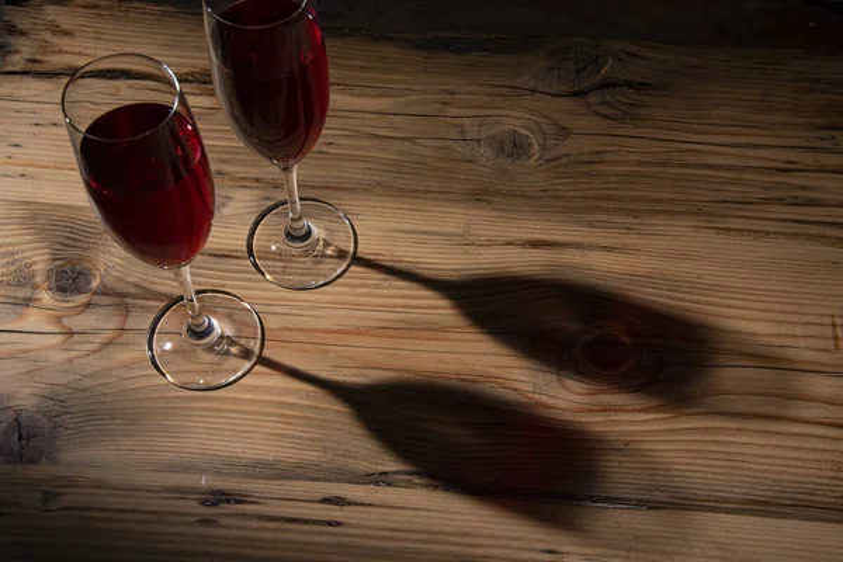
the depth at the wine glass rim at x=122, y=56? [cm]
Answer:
69 centimeters
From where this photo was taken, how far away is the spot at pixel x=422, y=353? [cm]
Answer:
79 centimeters
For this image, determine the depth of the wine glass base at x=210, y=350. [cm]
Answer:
80 centimeters
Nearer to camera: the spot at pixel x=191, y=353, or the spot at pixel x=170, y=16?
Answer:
The spot at pixel x=191, y=353
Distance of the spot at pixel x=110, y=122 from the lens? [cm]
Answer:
71 centimeters
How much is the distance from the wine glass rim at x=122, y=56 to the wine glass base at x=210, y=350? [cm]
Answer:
18 centimeters
